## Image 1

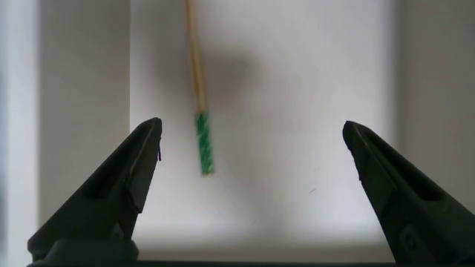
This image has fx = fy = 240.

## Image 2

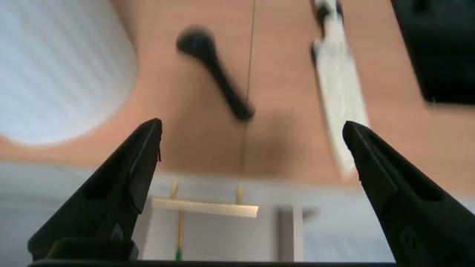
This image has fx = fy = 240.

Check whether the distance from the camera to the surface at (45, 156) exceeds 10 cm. Yes
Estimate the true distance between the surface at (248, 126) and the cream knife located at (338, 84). 12.5 cm
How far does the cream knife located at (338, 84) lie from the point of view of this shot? 29.7 cm
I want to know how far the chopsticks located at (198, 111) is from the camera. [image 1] 29.1 cm
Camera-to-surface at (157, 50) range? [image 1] 28.2 cm
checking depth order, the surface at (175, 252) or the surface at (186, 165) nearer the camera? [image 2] The surface at (186, 165)
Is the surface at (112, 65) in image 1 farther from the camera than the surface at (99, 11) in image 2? Yes
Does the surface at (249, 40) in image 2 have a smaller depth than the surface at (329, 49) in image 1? No
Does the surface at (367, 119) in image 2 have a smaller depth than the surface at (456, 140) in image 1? No
